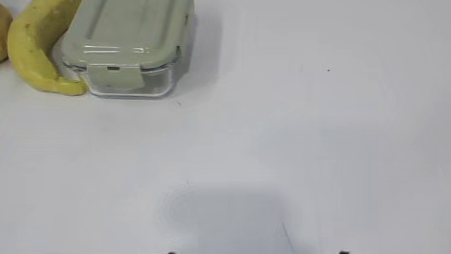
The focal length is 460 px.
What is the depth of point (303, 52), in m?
0.48
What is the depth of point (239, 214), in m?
0.36
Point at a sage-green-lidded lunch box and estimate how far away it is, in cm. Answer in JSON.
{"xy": [124, 44], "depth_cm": 39.2}
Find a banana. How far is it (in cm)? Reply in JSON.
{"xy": [37, 28], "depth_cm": 45.2}
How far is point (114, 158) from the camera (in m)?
0.40
